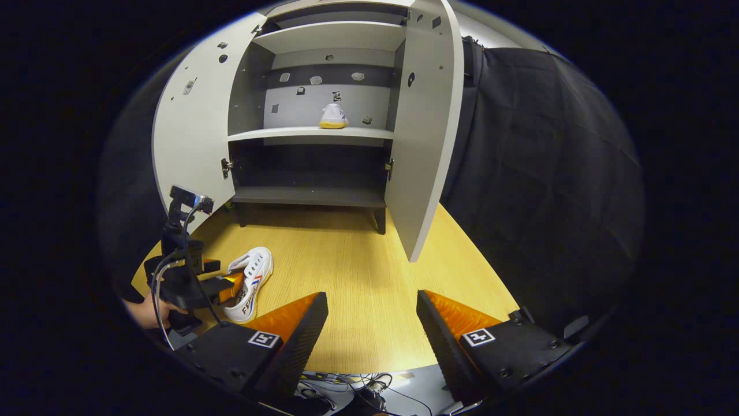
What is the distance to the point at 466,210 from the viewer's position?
3.463 feet

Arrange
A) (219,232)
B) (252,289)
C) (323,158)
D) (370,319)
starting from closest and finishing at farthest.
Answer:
1. (252,289)
2. (370,319)
3. (219,232)
4. (323,158)

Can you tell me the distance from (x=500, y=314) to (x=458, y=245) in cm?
30.5

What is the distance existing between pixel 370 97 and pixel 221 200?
2.074 ft

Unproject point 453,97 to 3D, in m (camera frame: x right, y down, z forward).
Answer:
(0.099, -0.156, 0.163)

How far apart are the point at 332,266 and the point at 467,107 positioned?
1.157 metres

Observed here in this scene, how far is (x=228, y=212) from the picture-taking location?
545 mm

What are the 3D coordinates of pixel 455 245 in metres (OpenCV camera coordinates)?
(0.281, 0.122, 0.558)

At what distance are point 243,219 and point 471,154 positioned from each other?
3.959ft

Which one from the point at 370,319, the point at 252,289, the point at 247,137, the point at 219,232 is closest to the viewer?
the point at 252,289

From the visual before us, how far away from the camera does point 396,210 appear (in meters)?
0.384

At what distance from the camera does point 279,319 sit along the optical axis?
3.51 inches

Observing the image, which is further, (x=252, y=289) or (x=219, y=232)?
(x=219, y=232)

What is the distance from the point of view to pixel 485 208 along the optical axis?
91.6 centimetres

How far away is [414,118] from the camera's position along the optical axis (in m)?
0.279

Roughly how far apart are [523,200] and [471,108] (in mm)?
679

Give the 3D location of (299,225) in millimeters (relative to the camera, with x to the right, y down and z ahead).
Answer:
(-226, 44, 560)

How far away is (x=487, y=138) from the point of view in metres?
0.817

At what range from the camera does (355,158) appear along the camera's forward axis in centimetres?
70.6

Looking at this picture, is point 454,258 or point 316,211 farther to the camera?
point 316,211

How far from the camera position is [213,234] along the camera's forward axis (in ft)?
1.458

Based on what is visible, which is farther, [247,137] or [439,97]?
[247,137]

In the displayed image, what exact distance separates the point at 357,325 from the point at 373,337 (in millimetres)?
43
